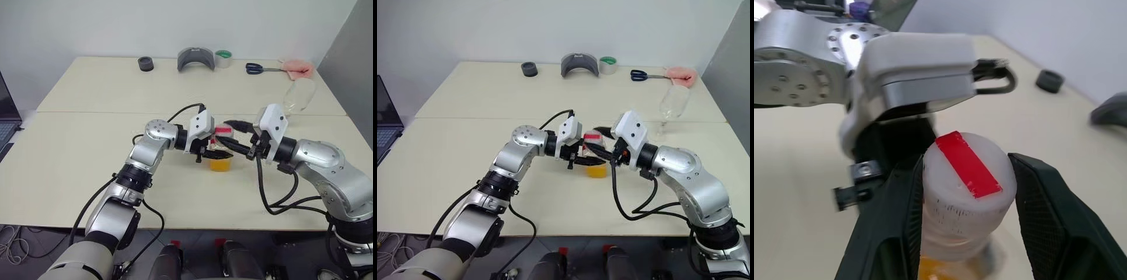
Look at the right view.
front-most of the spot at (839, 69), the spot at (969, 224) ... spot at (969, 224)
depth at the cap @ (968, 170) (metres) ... 0.088
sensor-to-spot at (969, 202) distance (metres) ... 0.080
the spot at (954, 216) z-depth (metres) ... 0.088
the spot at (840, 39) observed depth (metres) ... 0.185
